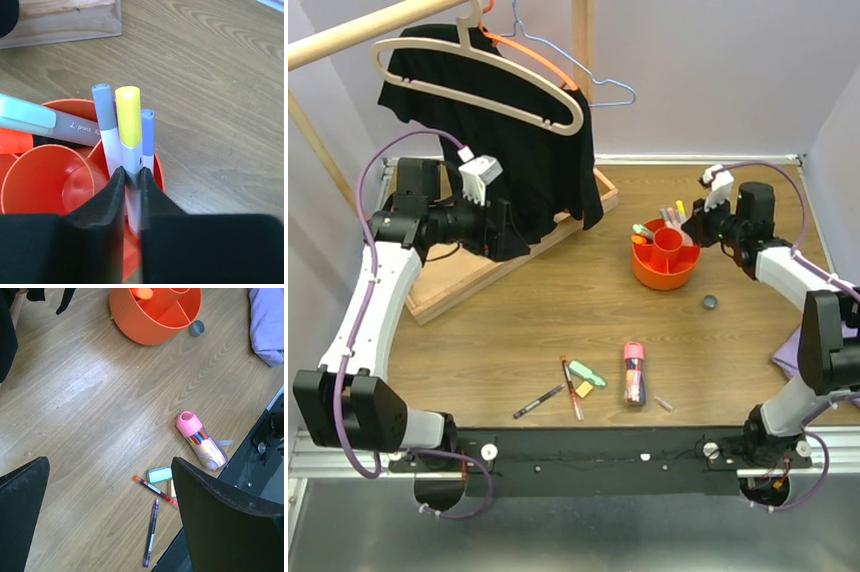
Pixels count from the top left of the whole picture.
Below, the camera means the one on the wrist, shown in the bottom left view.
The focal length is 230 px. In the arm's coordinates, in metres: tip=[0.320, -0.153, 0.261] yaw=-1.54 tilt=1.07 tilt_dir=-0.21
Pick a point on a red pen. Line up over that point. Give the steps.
Red pen: pixel (153, 489)
Where the gripper would land: (55, 465)
Error right in the image ≈ 0.177 m
Error up in the image ≈ -0.043 m
Image right, in the arm's axes = (cos(yaw), sin(yaw)) = (cos(-1.54), sin(-1.54)) = (0.031, -1.000)
Image up, in the arm's axes = (-sin(yaw), cos(yaw)) = (1.000, 0.031)
Move = error right · image right + error up · image up = 0.177 · (0.031, -1.000) + (-0.043) · (1.000, 0.031) = (-0.038, -0.178) m
Goal = tip + move = (0.320, -0.153) + (-0.038, -0.178) = (0.282, -0.331) m
Distance to move = √((-0.038)² + (-0.178)²) = 0.182 m
Lined up before the move (within 0.02 m)? 0.182 ≥ 0.02, so no
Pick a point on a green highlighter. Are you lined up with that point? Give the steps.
Green highlighter: pixel (159, 474)
Where the gripper would land: (55, 465)
Error right in the image ≈ 0.187 m
Error up in the image ≈ -0.017 m
Image right, in the arm's axes = (cos(yaw), sin(yaw)) = (cos(-1.54), sin(-1.54)) = (0.031, -1.000)
Image up, in the arm's axes = (-sin(yaw), cos(yaw)) = (1.000, 0.031)
Move = error right · image right + error up · image up = 0.187 · (0.031, -1.000) + (-0.017) · (1.000, 0.031) = (-0.011, -0.188) m
Goal = tip + move = (0.320, -0.153) + (-0.011, -0.188) = (0.309, -0.341) m
Distance to move = √((-0.011)² + (-0.188)²) = 0.188 m
Lined up (within 0.02 m)? 0.188 ≥ 0.02, so no
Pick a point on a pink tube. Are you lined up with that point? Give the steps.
Pink tube: pixel (200, 443)
Where the gripper would land: (55, 465)
Error right in the image ≈ 0.267 m
Error up in the image ≈ 0.042 m
Image right, in the arm's axes = (cos(yaw), sin(yaw)) = (cos(-1.54), sin(-1.54)) = (0.031, -1.000)
Image up, in the arm's axes = (-sin(yaw), cos(yaw)) = (1.000, 0.031)
Move = error right · image right + error up · image up = 0.267 · (0.031, -1.000) + 0.042 · (1.000, 0.031) = (0.050, -0.266) m
Goal = tip + move = (0.320, -0.153) + (0.050, -0.266) = (0.370, -0.419) m
Distance to move = √(0.050² + (-0.266)²) = 0.271 m
Lined up (within 0.02 m)? 0.271 ≥ 0.02, so no
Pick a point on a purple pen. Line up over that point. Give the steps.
Purple pen: pixel (151, 532)
Where the gripper would land: (55, 465)
Error right in the image ≈ 0.173 m
Error up in the image ≈ -0.119 m
Image right, in the arm's axes = (cos(yaw), sin(yaw)) = (cos(-1.54), sin(-1.54)) = (0.031, -1.000)
Image up, in the arm's axes = (-sin(yaw), cos(yaw)) = (1.000, 0.031)
Move = error right · image right + error up · image up = 0.173 · (0.031, -1.000) + (-0.119) · (1.000, 0.031) = (-0.114, -0.177) m
Goal = tip + move = (0.320, -0.153) + (-0.114, -0.177) = (0.206, -0.330) m
Distance to move = √((-0.114)² + (-0.177)²) = 0.211 m
Lined up before the move (within 0.02 m)? 0.211 ≥ 0.02, so no
